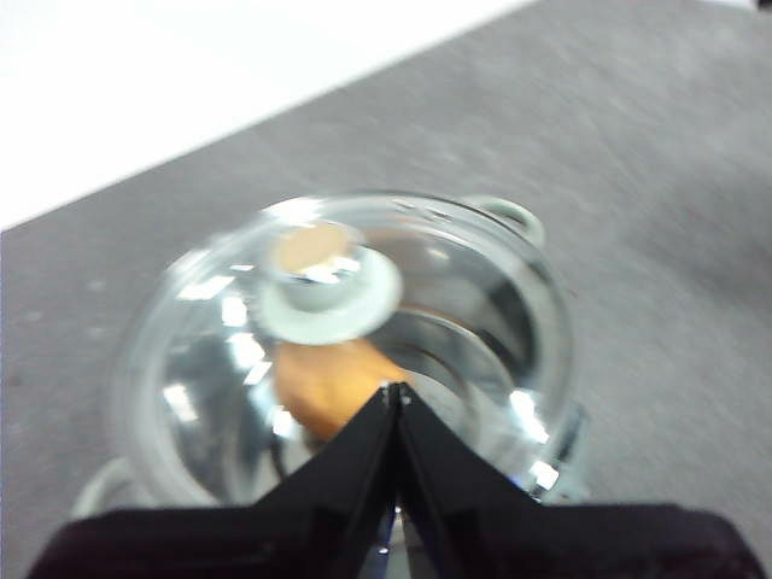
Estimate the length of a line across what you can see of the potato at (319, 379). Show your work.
True size ≈ 5.6 cm
Opposite edges: (285, 407), (368, 341)
Apparent size = √((368 − 285)² + (407 − 341)²) = 106 px
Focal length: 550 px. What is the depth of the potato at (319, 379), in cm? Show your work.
Depth = focal length × true size / apparent size = 550 × 5.6 / 106 = 29.1 cm
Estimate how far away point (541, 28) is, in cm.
86.2
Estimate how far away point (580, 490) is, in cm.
34.6
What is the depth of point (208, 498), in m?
0.24
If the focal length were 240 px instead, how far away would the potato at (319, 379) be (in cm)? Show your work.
Depth = focal length × true size / apparent size = 240 × 5.6 / 106 = 12.7 cm
